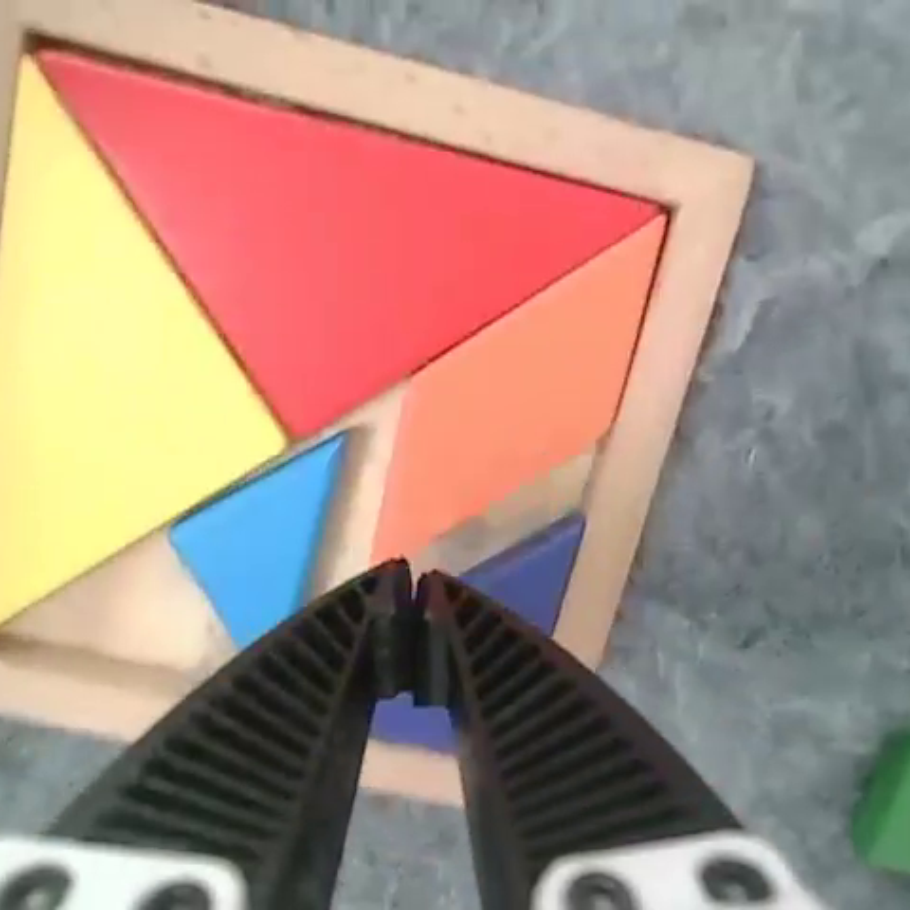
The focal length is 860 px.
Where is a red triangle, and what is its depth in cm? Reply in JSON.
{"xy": [342, 251], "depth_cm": 14.3}
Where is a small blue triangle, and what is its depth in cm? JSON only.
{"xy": [251, 545], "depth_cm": 15.8}
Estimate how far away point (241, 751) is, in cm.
9.1
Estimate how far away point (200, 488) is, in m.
0.153
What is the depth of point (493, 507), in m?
0.160
